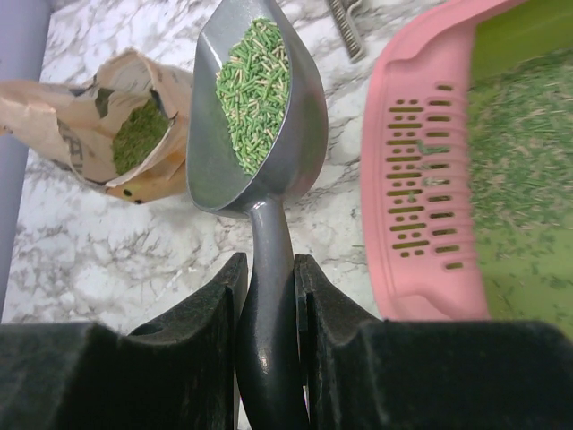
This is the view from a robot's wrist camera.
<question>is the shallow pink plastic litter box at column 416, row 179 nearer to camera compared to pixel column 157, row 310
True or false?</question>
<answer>true</answer>
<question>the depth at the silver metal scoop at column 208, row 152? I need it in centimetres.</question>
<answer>18.8 centimeters</answer>
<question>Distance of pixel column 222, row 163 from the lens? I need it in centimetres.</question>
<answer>18.6 centimeters</answer>
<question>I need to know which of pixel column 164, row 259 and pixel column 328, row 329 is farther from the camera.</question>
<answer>pixel column 164, row 259</answer>
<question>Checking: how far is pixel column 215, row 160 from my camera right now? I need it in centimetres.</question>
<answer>18.6 centimeters</answer>
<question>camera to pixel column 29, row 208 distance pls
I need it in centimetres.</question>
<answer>68.8 centimeters</answer>
